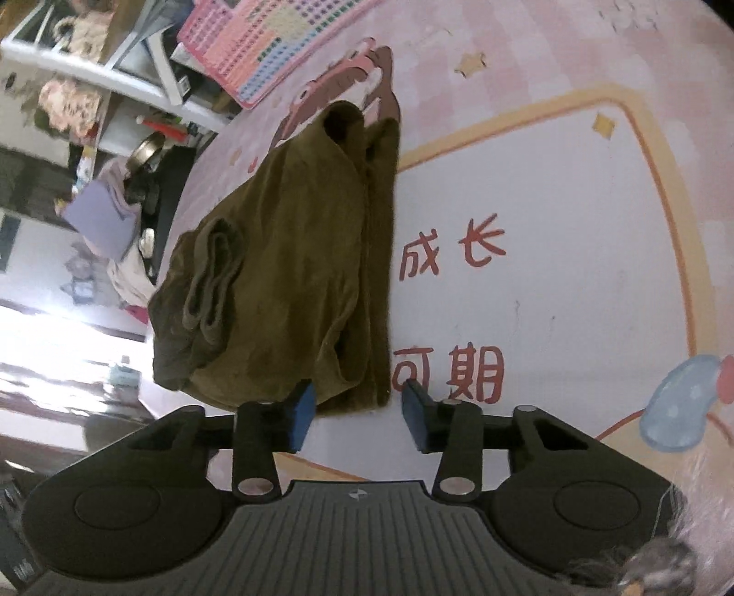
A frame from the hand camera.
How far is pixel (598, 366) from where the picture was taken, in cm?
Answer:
10.6 cm
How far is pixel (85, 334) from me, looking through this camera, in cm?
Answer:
218.2 cm
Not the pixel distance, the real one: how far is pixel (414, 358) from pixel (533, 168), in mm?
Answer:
114 mm
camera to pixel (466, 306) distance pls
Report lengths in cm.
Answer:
15.6 cm
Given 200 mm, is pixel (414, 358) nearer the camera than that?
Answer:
Yes
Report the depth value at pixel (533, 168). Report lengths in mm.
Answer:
143 mm
